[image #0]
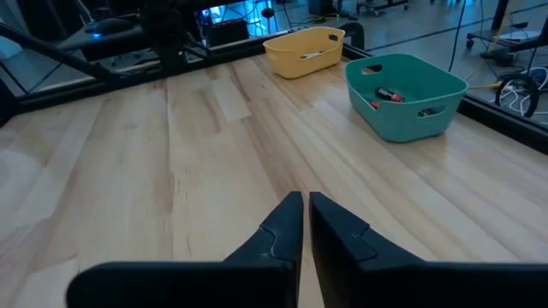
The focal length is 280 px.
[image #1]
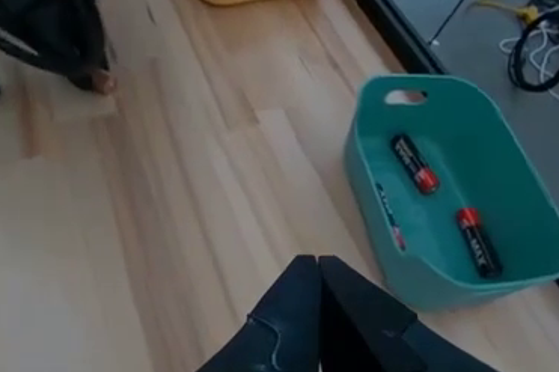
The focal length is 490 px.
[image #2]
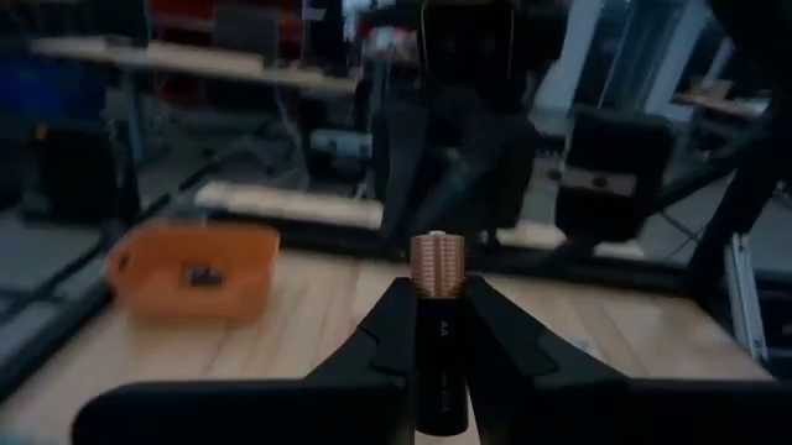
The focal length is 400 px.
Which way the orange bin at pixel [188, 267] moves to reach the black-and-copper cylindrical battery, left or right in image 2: right.
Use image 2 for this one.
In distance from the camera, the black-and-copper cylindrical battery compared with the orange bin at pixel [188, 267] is closer.
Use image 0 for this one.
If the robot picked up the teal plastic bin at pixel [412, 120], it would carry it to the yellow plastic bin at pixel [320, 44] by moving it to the left in the frame.
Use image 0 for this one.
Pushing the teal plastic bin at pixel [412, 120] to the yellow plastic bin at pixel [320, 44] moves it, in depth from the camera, farther
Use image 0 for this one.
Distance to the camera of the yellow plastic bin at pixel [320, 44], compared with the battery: farther.
